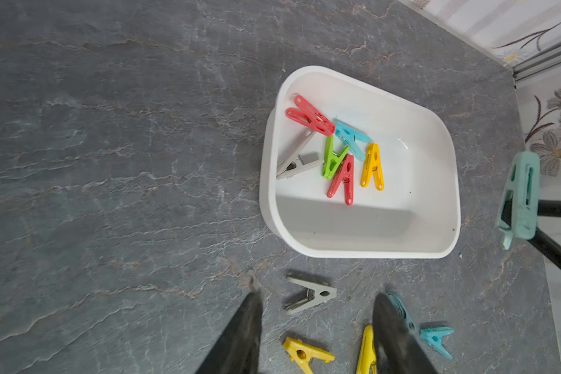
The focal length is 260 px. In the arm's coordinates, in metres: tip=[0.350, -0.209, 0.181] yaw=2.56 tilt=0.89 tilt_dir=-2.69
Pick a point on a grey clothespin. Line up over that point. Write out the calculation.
Grey clothespin: pixel (320, 293)
Going straight down, the gripper lands at: (213, 260)
Error right in the image ≈ 0.107 m
Error up in the image ≈ -0.035 m
Image right, in the arm's axes = (cos(yaw), sin(yaw)) = (cos(2.56), sin(2.56)) = (-0.836, 0.549)
Image up, in the arm's axes = (-sin(yaw), cos(yaw)) = (-0.549, -0.836)
Move = error right · image right + error up · image up = 0.107 · (-0.836, 0.549) + (-0.035) · (-0.549, -0.836) = (-0.070, 0.088) m
Target = tip + move = (0.350, -0.209) + (-0.070, 0.088) = (0.280, -0.121) m
Length of the move = √((-0.070)² + 0.088²) = 0.112 m
Lined up before moving (within 0.02 m)? 0.112 ≥ 0.02, so no
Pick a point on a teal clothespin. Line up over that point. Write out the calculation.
Teal clothespin: pixel (519, 200)
Going straight down, the gripper lands at: (213, 260)
Error right in the image ≈ 0.167 m
Error up in the image ≈ 0.043 m
Image right, in the arm's axes = (cos(yaw), sin(yaw)) = (cos(2.56), sin(2.56)) = (-0.836, 0.549)
Image up, in the arm's axes = (-sin(yaw), cos(yaw)) = (-0.549, -0.836)
Move = error right · image right + error up · image up = 0.167 · (-0.836, 0.549) + 0.043 · (-0.549, -0.836) = (-0.163, 0.056) m
Target = tip + move = (0.350, -0.209) + (-0.163, 0.056) = (0.187, -0.153) m
Length of the move = √((-0.163)² + 0.056²) = 0.172 m
Lined up before moving (within 0.02 m)? 0.172 ≥ 0.02, so no
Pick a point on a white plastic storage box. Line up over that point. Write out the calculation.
White plastic storage box: pixel (401, 221)
Going straight down, the gripper lands at: (213, 260)
Error right in the image ≈ 0.233 m
Error up in the image ≈ 0.033 m
Image right, in the arm's axes = (cos(yaw), sin(yaw)) = (cos(2.56), sin(2.56)) = (-0.836, 0.549)
Image up, in the arm's axes = (-sin(yaw), cos(yaw)) = (-0.549, -0.836)
Move = error right · image right + error up · image up = 0.233 · (-0.836, 0.549) + 0.033 · (-0.549, -0.836) = (-0.213, 0.100) m
Target = tip + move = (0.350, -0.209) + (-0.213, 0.100) = (0.137, -0.109) m
Length of the move = √((-0.213)² + 0.100²) = 0.235 m
Lined up before moving (within 0.02 m)? 0.235 ≥ 0.02, so no
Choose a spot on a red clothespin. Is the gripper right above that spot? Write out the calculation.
Red clothespin: pixel (307, 114)
Going straight down, the gripper lands at: (213, 260)
Error right in the image ≈ 0.075 m
Error up in the image ≈ 0.133 m
Image right, in the arm's axes = (cos(yaw), sin(yaw)) = (cos(2.56), sin(2.56)) = (-0.836, 0.549)
Image up, in the arm's axes = (-sin(yaw), cos(yaw)) = (-0.549, -0.836)
Move = error right · image right + error up · image up = 0.075 · (-0.836, 0.549) + 0.133 · (-0.549, -0.836) = (-0.136, -0.070) m
Target = tip + move = (0.350, -0.209) + (-0.136, -0.070) = (0.214, -0.279) m
Length of the move = √((-0.136)² + (-0.070)²) = 0.153 m
Lined up (within 0.02 m)? 0.153 ≥ 0.02, so no
